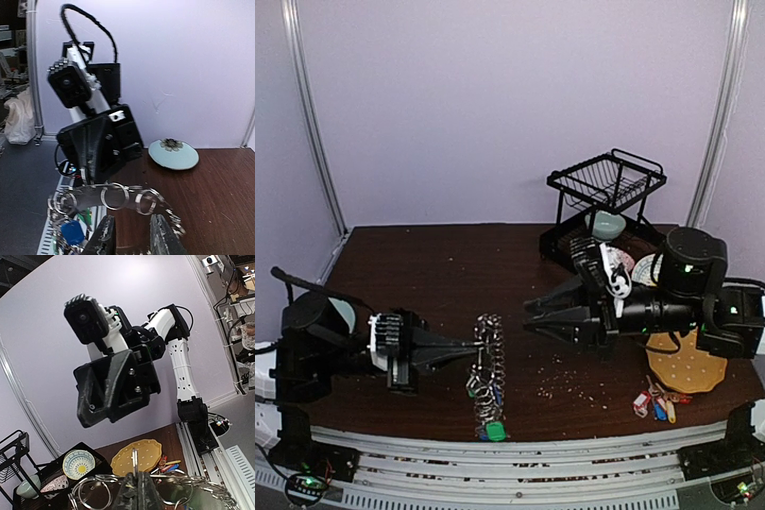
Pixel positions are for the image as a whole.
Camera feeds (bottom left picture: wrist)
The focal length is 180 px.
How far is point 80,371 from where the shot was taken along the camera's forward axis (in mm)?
201

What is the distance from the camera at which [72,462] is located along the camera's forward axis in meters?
0.605

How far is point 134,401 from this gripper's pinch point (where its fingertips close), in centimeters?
10.5

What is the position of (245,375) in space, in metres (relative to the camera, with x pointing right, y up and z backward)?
(0.591, 0.040, -0.766)

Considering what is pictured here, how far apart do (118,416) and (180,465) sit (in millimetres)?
414

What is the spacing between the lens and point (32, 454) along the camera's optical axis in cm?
78.1

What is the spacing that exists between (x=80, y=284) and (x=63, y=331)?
225 millimetres

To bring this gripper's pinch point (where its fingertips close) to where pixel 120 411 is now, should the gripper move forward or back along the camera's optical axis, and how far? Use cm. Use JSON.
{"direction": "forward", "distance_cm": 8.0}

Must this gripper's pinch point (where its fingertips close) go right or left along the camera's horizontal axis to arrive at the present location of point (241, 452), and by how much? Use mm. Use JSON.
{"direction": "right", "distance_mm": 302}

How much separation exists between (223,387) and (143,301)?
1.664 ft

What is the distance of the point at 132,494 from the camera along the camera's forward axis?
0.068 m

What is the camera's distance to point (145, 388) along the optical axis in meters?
0.207

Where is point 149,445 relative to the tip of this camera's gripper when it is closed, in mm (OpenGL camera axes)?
(75, -178, -539)

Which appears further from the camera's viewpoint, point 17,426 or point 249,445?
point 17,426

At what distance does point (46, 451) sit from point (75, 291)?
0.836m

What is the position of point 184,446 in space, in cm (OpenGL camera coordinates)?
(19.2, -21.6, -55.0)

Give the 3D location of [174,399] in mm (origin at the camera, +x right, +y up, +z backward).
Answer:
(199, -73, -736)

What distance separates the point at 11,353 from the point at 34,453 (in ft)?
1.757

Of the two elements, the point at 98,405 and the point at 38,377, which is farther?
the point at 38,377

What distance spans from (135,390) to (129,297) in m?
0.595

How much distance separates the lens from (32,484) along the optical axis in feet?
1.365

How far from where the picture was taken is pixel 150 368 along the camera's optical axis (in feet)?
0.668

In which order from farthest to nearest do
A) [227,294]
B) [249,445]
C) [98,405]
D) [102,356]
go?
[227,294] > [249,445] > [102,356] > [98,405]

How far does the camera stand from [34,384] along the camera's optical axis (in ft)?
2.759

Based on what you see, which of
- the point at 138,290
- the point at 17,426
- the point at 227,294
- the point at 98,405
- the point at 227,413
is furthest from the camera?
the point at 17,426

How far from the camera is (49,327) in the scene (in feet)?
2.465

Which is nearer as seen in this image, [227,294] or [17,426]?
[227,294]
